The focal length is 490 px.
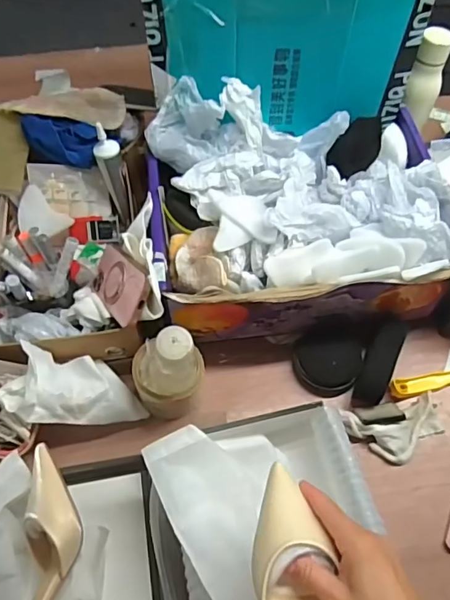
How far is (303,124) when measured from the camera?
0.724 metres

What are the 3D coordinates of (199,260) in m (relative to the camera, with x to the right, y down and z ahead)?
(-0.033, -0.051, 0.634)

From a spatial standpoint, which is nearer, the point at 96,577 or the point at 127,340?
the point at 96,577

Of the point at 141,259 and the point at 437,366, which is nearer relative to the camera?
the point at 141,259

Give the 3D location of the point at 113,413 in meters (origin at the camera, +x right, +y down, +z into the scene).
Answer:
(-0.142, 0.144, 0.618)

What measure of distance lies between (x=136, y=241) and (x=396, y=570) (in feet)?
1.475

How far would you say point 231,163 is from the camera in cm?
66.1

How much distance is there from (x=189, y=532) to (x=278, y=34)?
23.26 inches

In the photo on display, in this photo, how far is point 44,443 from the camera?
57.2 cm

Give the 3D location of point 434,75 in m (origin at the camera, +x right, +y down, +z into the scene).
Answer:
(0.309, -0.330, 0.729)

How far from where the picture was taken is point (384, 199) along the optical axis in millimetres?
631

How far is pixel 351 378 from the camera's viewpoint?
666 millimetres

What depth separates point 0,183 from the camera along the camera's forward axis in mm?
712

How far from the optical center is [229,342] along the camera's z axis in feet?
2.305

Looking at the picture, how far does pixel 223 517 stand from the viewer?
492 mm

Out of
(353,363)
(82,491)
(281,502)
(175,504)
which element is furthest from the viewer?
(353,363)

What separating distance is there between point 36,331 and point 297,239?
350 mm

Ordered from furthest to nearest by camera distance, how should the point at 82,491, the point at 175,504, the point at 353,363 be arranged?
the point at 353,363 > the point at 82,491 > the point at 175,504

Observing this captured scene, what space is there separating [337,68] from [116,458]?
0.581 metres

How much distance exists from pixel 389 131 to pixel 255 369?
41.5cm

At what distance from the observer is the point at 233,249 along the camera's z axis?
63.1cm

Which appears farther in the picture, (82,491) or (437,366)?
(437,366)

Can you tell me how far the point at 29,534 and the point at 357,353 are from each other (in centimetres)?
46.9
